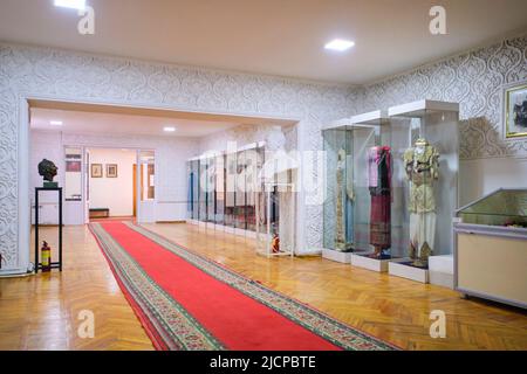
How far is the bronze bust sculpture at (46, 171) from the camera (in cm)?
553.5
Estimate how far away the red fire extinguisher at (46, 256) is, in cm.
547.3
